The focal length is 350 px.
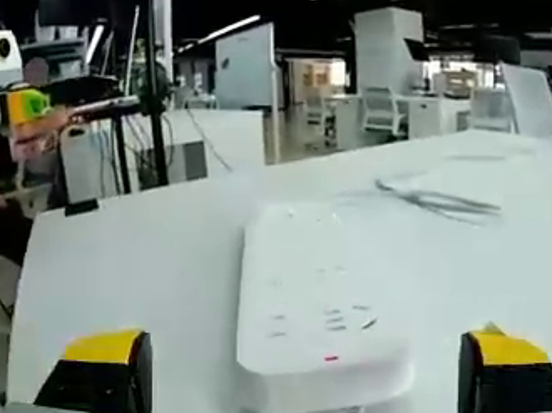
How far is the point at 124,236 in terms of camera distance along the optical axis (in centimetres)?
34.7

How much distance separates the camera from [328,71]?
18.005ft

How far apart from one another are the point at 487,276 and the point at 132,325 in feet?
0.83

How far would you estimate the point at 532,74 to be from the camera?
1182mm

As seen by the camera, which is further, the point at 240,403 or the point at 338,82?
the point at 338,82

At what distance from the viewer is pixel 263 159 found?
2.20 m

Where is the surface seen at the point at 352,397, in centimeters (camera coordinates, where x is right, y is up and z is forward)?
(2.8, -7.6, 12.2)

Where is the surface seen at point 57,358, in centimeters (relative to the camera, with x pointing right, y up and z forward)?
(-13.0, -9.2, 16.6)

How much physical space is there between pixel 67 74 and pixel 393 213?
4.95m

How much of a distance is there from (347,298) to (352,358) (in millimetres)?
46

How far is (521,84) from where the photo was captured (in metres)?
1.11

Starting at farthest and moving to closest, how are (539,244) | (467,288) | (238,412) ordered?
(539,244), (467,288), (238,412)

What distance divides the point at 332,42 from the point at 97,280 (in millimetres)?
5857

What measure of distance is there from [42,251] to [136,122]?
1.61 meters

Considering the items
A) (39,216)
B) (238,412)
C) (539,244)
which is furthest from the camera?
(39,216)

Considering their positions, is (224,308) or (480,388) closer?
(480,388)

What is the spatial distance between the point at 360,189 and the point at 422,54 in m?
4.71

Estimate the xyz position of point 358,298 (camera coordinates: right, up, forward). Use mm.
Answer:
(40, -46, 166)

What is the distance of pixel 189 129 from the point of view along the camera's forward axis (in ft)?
6.35

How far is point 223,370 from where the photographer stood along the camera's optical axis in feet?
0.56

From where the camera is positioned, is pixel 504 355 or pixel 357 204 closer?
pixel 504 355

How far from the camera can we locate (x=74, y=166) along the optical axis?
1.61 meters

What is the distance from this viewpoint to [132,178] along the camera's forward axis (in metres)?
1.77
